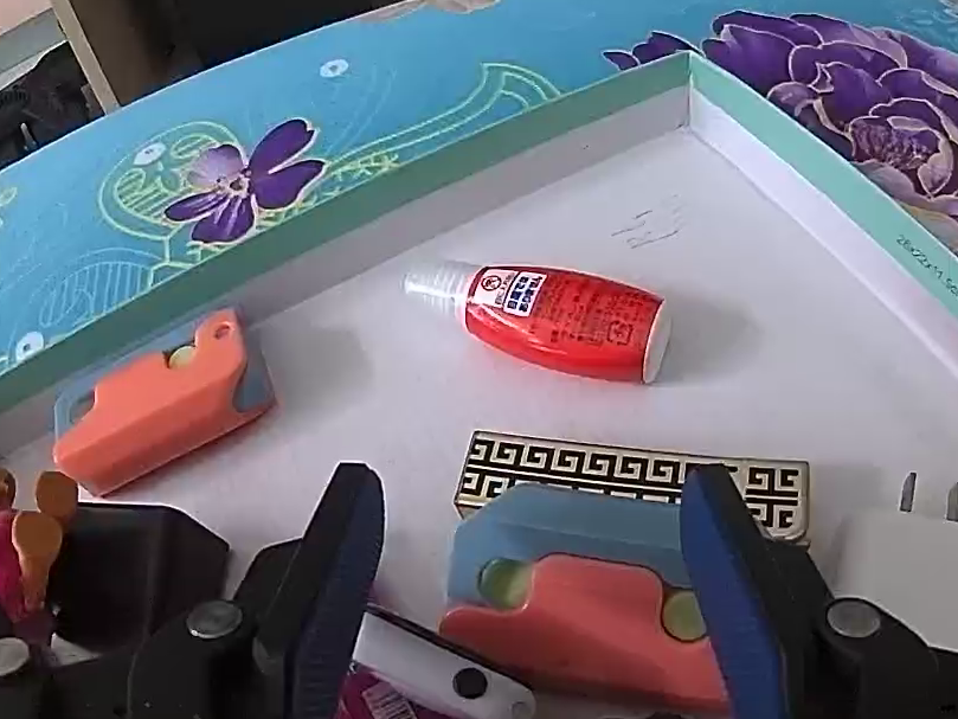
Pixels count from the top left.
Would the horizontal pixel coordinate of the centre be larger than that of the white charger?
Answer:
no
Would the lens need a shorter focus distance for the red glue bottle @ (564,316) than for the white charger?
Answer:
no
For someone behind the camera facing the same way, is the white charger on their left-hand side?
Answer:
no
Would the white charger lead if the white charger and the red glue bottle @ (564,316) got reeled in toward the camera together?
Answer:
yes
